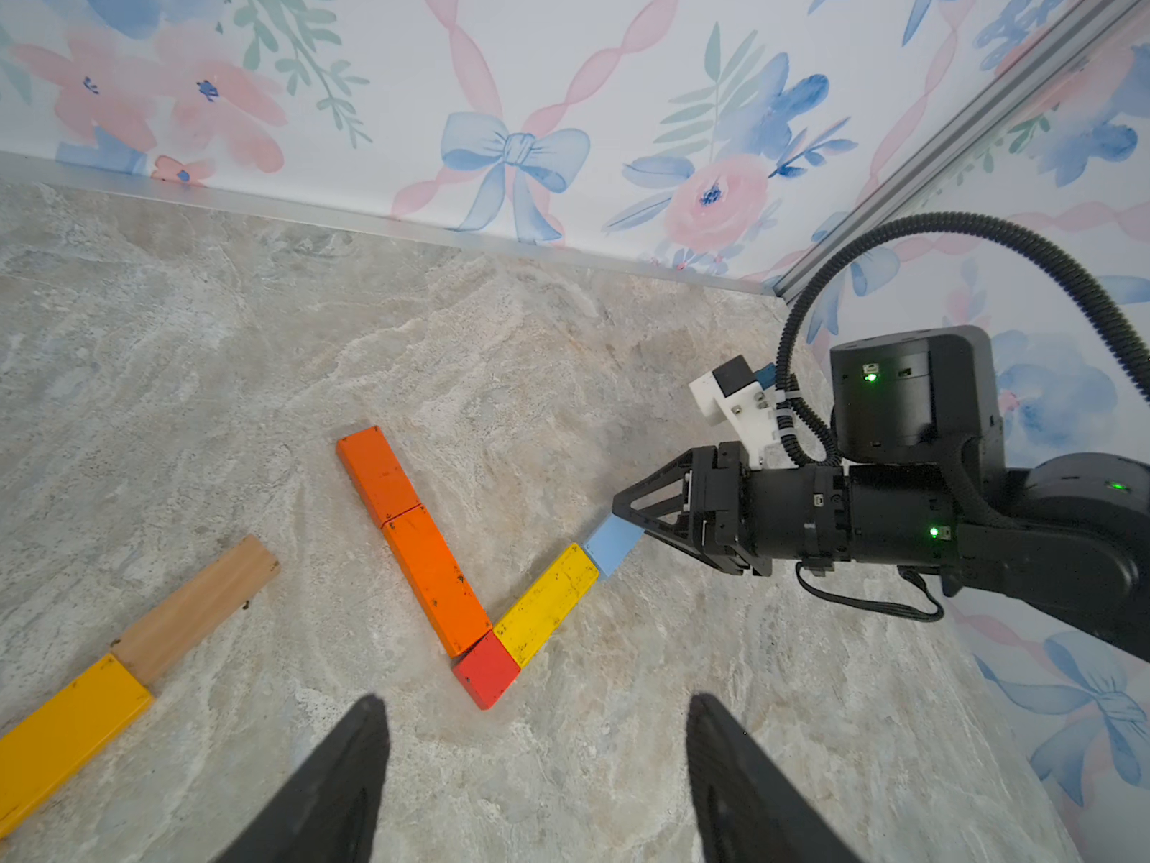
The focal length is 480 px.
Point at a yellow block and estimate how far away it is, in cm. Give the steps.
Location: (6, 783)
Edges: (26, 719), (75, 772)
Apparent size = sqrt((75 - 26)**2 + (772 - 719)**2) = 72 px
Actual size ~ 2.9 cm
Distance from the camera = focal length * actual size / apparent size = 480 * 2.9 / 72 = 19.3 cm
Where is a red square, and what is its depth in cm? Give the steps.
Location: (486, 672)
Edges: (468, 651), (506, 689)
Apparent size = sqrt((506 - 468)**2 + (689 - 651)**2) = 54 px
Actual size ~ 3.1 cm
Distance from the camera = focal length * actual size / apparent size = 480 * 3.1 / 54 = 27.6 cm
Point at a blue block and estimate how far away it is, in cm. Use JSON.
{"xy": [615, 537], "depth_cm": 38.4}
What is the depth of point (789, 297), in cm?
72.7
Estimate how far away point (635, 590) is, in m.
0.39
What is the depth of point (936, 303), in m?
0.61
